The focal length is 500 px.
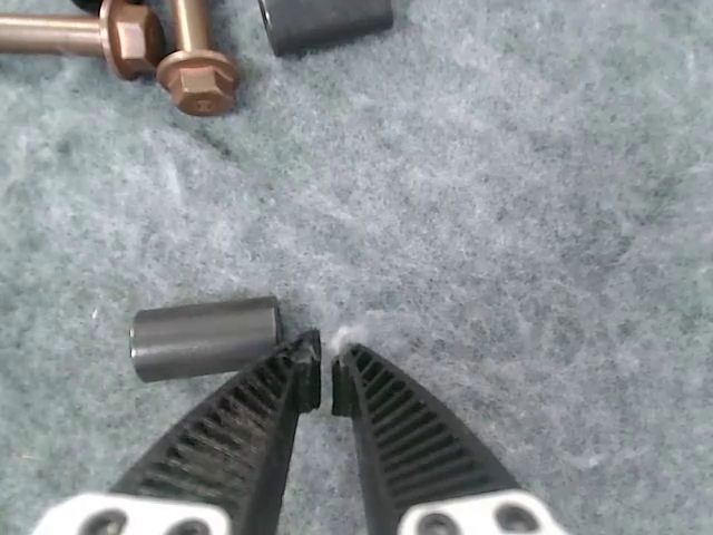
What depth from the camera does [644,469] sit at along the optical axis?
0.471 feet

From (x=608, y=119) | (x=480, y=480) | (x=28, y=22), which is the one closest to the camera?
(x=480, y=480)

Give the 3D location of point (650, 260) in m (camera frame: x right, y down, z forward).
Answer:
(0.085, -0.002, 0.151)

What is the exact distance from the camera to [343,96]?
0.15 m

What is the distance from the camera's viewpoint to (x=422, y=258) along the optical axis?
0.479ft

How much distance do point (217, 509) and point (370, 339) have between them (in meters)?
0.07

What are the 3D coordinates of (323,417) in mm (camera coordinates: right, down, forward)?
(-12, 41, 139)

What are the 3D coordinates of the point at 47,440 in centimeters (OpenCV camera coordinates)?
(-8.5, 4.6, 13.3)

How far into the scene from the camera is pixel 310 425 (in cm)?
13.9

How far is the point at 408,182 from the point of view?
0.15m

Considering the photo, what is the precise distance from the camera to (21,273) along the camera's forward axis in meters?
0.14

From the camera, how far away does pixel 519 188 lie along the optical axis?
150 millimetres

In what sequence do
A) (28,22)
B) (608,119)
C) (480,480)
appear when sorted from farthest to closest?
1. (608,119)
2. (28,22)
3. (480,480)

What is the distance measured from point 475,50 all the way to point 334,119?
4.8cm

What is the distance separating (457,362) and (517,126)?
0.07 m

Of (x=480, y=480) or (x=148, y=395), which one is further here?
(x=148, y=395)

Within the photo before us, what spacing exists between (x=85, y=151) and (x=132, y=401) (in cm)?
7.1

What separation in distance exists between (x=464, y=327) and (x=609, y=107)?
82 millimetres

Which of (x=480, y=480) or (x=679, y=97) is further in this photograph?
(x=679, y=97)

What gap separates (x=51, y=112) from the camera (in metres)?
0.14

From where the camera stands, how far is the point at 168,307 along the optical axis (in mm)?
139
